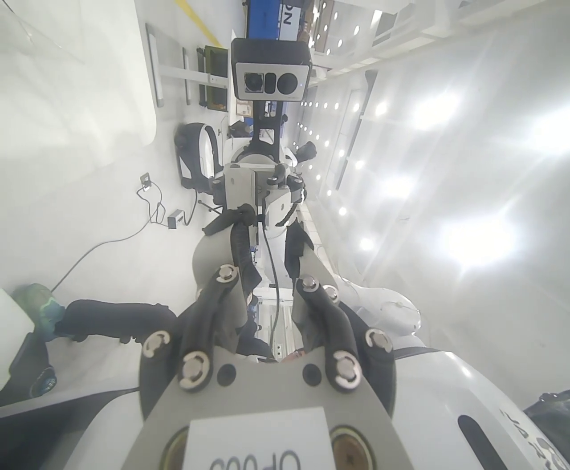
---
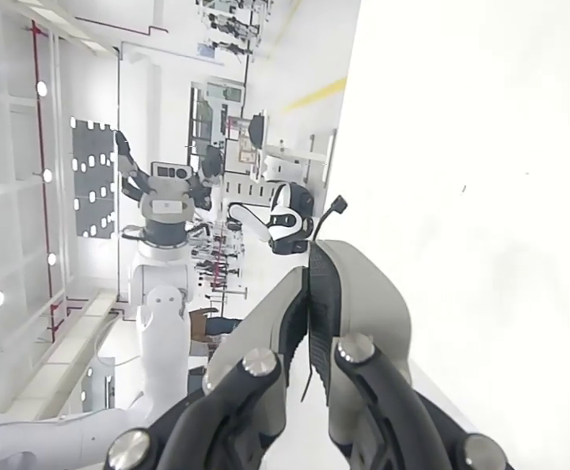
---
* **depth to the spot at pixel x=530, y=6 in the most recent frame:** 1 foot
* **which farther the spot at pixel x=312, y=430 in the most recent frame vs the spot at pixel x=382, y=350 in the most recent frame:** the spot at pixel x=312, y=430 in the most recent frame
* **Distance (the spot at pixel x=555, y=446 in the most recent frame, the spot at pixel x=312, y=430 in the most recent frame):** 9 feet
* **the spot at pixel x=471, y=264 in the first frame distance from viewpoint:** 10 feet
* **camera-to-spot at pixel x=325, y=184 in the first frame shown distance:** 23 feet
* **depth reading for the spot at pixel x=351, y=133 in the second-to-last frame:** 19 feet
